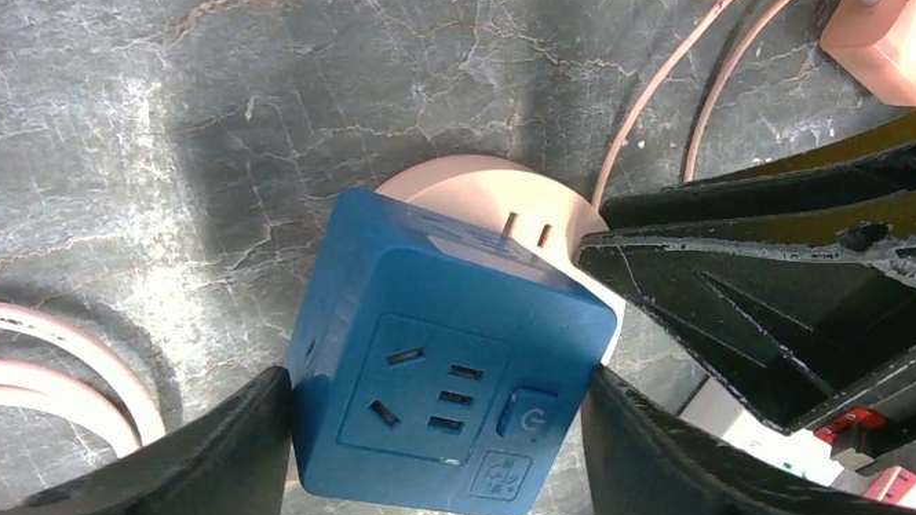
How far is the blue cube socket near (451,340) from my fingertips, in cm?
3.0
